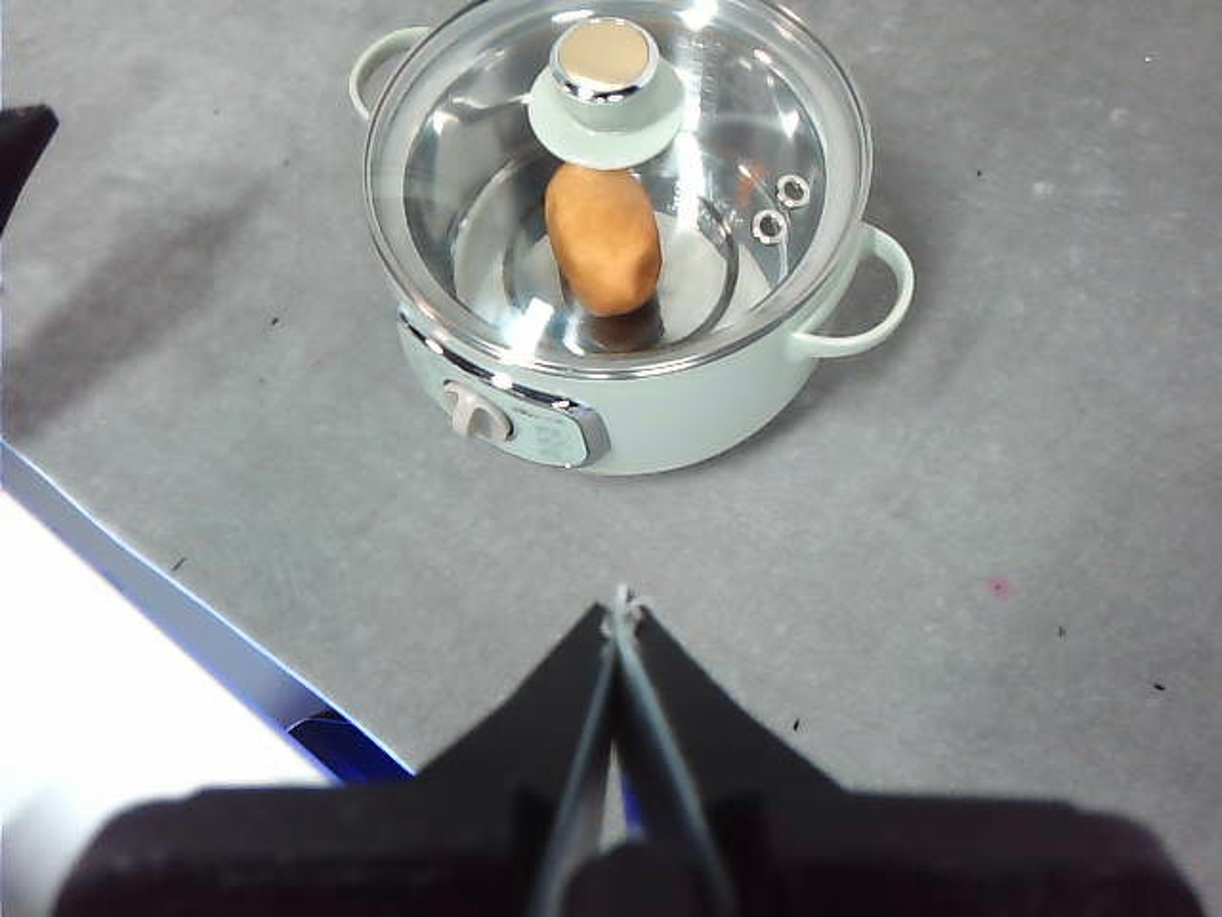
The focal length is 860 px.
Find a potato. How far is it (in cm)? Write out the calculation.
Location: (602, 239)
Opposite edges: (553, 249), (657, 225)
Apparent size = √((657 − 553)² + (249 − 225)²) = 107 px
True size ≈ 5.5 cm
Distance from the camera = focal length × true size / apparent size = 860 × 5.5 / 107 = 44.2 cm
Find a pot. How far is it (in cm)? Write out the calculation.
Location: (631, 411)
Opposite edges: (392, 287), (871, 151)
Apparent size = √((871 − 392)² + (287 − 151)²) = 498 px
True size ≈ 23.3 cm
Distance from the camera = focal length × true size / apparent size = 860 × 23.3 / 498 = 40.2 cm
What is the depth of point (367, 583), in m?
0.479
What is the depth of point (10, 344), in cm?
54.2
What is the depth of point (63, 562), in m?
0.491
